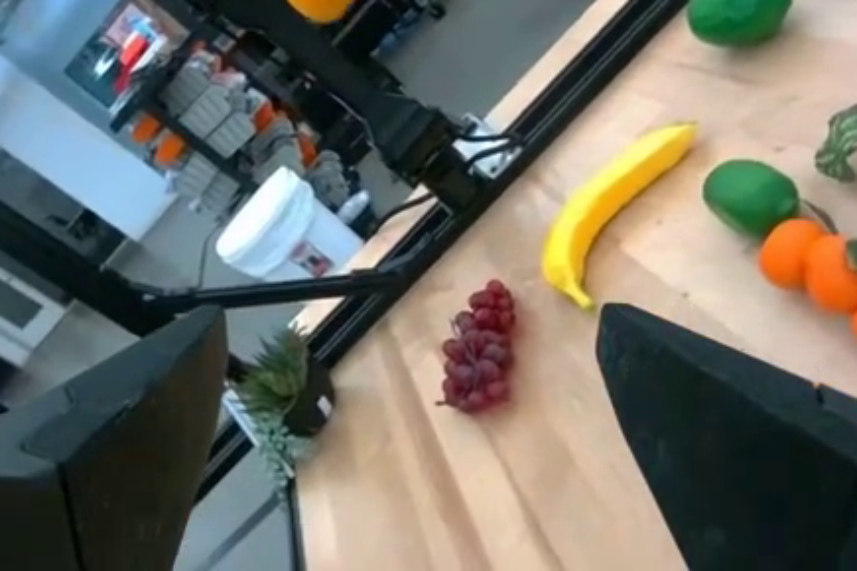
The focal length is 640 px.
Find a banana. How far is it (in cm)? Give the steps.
Position in the image: (603, 195)
Edges: (558, 288), (655, 130)
Size in pixels = √((655 − 558)² + (288 − 130)²) = 185 px
Actual size ≈ 16.9 cm
Depth = focal length × actual size ÷ size in pixels = 640 × 16.9 ÷ 185 = 58.5 cm
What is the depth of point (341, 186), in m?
3.121
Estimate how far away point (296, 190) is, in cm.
245.5
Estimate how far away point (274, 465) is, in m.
0.718
